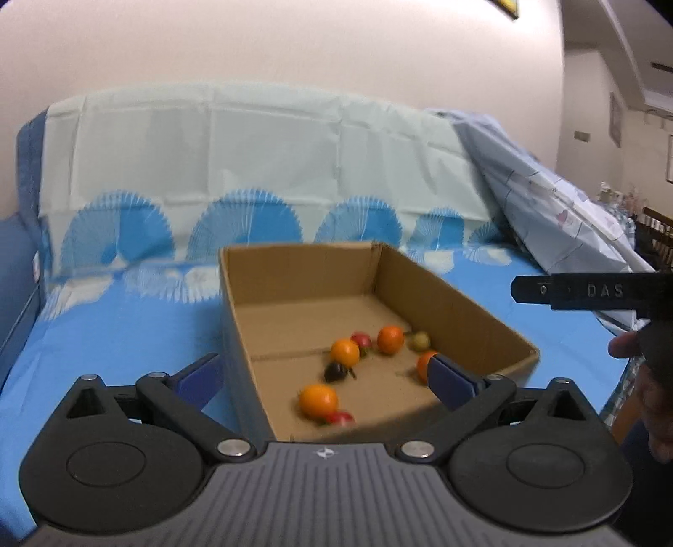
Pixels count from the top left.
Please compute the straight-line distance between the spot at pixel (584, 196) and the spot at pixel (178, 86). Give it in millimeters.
approximately 1325 millimeters

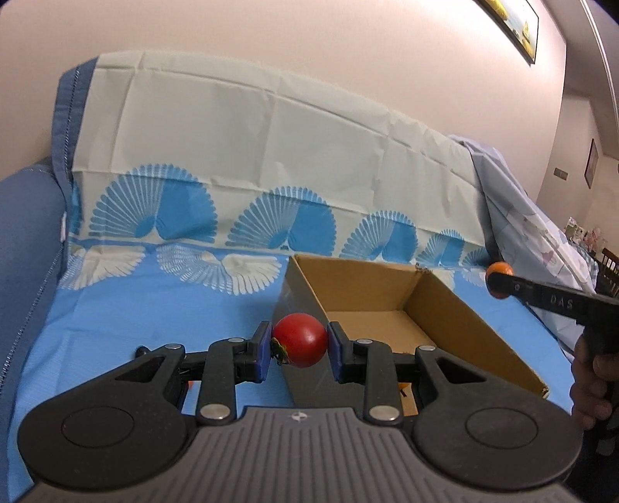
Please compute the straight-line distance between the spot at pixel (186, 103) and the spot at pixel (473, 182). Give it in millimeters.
approximately 964 millimeters

